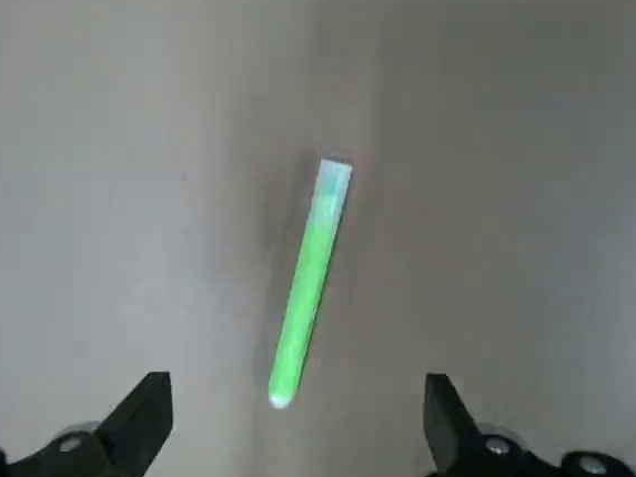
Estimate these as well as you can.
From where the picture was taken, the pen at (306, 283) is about 8.5 inches away.
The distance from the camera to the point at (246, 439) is 9.7 inches.
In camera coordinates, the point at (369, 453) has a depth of 9.7 inches.
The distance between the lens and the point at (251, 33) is 7.8 inches.
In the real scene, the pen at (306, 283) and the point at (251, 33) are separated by 4.7 inches, point to point.
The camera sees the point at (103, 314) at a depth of 9.1 inches.
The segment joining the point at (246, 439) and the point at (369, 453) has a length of 2.8 inches.
